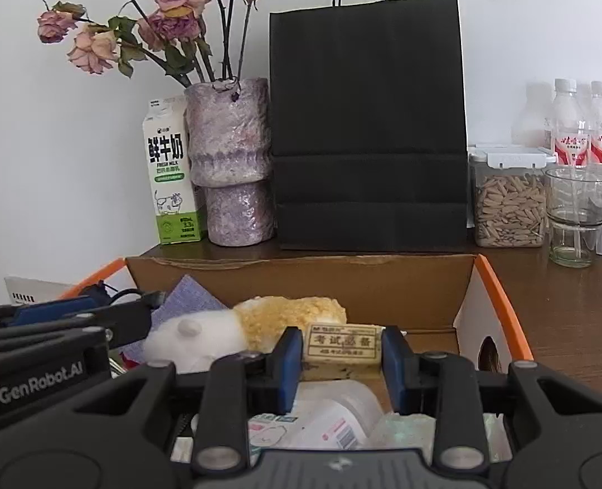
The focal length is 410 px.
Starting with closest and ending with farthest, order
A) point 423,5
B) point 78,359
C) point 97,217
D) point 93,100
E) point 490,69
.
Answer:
point 78,359 < point 423,5 < point 490,69 < point 93,100 < point 97,217

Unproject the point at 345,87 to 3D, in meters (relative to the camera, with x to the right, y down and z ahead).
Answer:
(0.054, -0.201, 0.502)

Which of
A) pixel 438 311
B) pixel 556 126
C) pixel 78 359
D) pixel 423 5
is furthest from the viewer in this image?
pixel 556 126

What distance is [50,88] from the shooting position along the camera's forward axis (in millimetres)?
780

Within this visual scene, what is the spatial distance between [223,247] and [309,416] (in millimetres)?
469

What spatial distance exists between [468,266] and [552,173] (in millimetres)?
240

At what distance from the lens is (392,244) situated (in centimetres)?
53.9

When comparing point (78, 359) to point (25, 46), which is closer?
point (78, 359)

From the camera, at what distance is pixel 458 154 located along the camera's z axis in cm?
47.1

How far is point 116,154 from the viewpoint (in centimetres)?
77.2

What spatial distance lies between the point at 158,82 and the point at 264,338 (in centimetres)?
61.3

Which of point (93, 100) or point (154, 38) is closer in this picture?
point (154, 38)

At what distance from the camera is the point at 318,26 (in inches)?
19.42

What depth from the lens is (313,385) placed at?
0.22 m

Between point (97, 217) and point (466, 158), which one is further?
point (97, 217)

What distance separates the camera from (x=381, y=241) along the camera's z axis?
543mm

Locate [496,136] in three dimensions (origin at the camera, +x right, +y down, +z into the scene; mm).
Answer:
(290, -162, 556)

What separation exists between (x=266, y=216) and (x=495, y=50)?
16.90 inches

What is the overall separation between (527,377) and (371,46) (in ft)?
1.60

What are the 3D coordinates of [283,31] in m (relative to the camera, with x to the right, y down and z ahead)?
(-0.028, -0.285, 0.505)

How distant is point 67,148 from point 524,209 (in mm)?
898

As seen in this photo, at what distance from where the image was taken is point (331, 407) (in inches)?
7.20

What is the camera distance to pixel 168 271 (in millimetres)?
380
